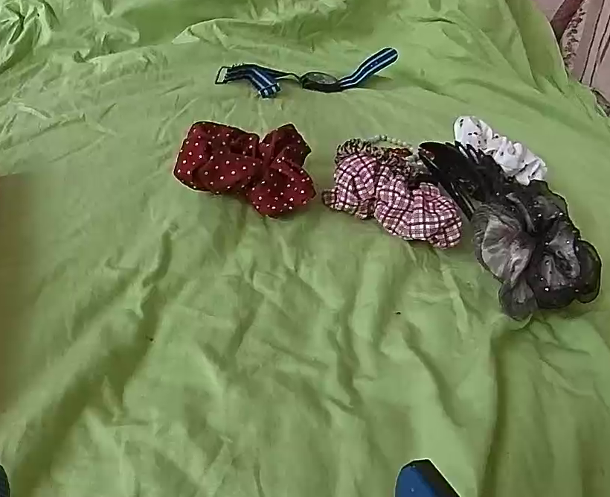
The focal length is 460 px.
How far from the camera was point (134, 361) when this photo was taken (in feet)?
0.664

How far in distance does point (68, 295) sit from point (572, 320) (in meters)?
0.318

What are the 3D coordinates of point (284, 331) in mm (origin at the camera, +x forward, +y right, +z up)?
(233, -10, -42)

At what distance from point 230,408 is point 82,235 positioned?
156 mm

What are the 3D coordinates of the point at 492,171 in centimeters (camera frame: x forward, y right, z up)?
(34.8, 15.3, 6.7)

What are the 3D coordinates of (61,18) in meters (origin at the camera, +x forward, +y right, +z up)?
(0.500, -0.301, 0.329)

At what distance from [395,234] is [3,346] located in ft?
0.820

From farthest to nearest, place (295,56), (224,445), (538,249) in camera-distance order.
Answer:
(295,56) > (538,249) > (224,445)

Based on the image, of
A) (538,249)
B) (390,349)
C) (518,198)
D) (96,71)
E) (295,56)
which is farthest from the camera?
(295,56)

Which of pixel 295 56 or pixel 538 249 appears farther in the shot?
pixel 295 56

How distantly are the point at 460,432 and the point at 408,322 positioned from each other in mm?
78

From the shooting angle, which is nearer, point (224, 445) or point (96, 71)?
point (224, 445)

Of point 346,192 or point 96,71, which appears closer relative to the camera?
point 346,192

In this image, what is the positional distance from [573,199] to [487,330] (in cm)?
24.1

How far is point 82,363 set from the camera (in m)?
0.193

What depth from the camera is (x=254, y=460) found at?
6.77 inches

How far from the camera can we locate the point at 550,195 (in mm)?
288

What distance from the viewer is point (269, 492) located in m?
0.162

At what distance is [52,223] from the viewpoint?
10.73 inches

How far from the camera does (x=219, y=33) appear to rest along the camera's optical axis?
53.7 centimetres

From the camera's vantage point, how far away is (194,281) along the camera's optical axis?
25.1 centimetres

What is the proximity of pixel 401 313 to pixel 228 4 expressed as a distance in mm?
479

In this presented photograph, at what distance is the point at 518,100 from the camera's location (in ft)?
1.693
